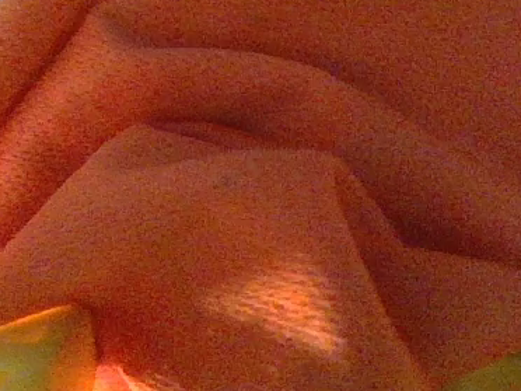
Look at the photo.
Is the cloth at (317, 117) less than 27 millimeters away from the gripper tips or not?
No.
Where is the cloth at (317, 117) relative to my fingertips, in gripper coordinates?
15 millimeters to the right, 34 millimeters up and 15 millimeters forward.
